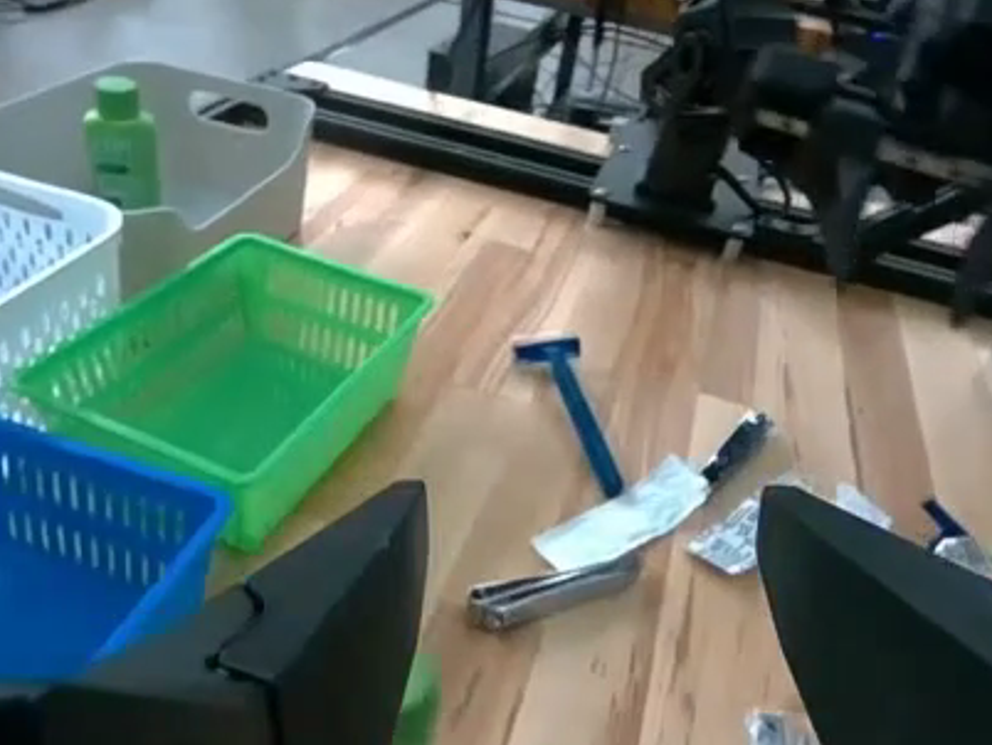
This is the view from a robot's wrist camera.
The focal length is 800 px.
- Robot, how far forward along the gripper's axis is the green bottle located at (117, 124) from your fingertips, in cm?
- Around 37.5 centimeters to go.
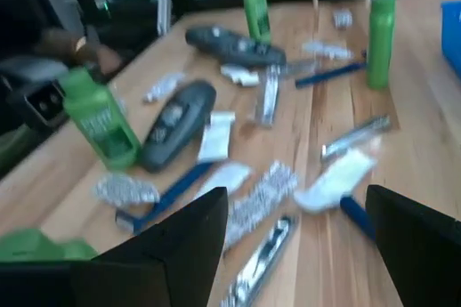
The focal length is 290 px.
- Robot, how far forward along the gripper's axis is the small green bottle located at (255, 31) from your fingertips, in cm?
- Around 38.6 centimeters to go.
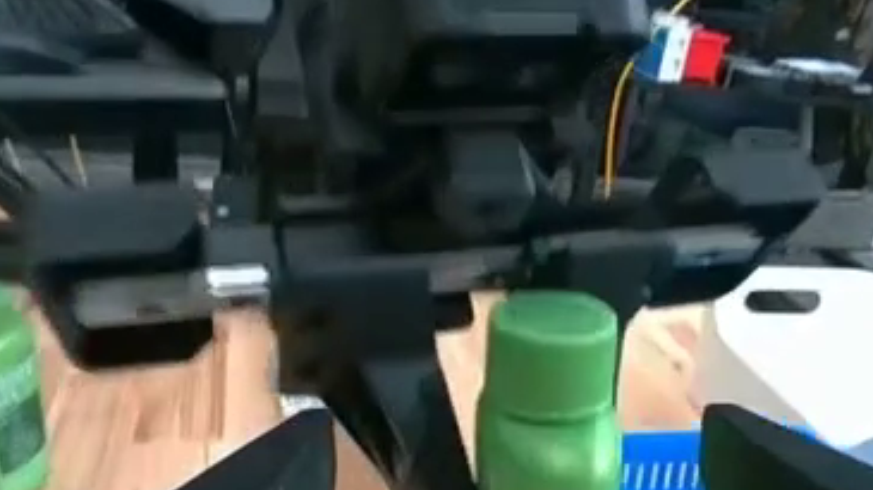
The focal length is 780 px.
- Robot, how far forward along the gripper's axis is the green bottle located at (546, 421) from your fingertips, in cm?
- Around 2.2 centimeters to go.
